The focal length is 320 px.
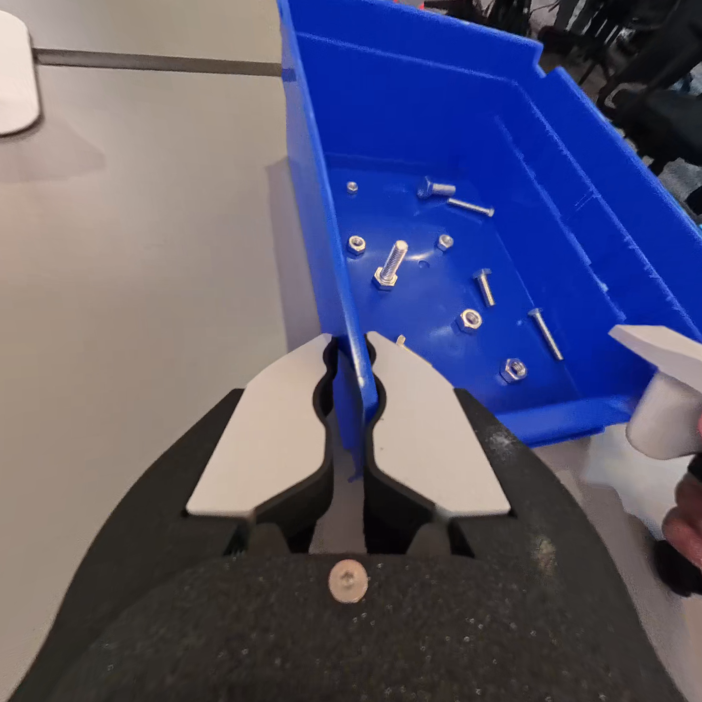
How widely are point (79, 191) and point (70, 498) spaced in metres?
0.201

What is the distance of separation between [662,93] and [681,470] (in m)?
2.032

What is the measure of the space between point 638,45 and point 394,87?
4095 millimetres

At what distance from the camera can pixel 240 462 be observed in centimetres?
7.1

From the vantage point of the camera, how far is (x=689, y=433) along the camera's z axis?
0.515ft

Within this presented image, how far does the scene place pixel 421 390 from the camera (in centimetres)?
9.3

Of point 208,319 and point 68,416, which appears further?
point 208,319

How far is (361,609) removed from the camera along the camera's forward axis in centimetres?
4.5

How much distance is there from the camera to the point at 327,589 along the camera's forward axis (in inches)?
1.87

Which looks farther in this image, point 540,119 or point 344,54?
point 540,119

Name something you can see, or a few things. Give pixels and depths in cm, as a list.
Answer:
- big bolt [390,265]: 22.7 cm

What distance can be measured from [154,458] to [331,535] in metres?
0.097

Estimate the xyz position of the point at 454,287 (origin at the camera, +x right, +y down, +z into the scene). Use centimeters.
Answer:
(8.4, -5.1, 25.7)

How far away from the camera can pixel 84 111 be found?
0.258 meters

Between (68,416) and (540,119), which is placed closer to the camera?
(68,416)

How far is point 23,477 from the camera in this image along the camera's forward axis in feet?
0.473

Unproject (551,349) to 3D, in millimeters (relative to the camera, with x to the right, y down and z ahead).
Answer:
(157, -1, 249)

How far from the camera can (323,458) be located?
0.073m
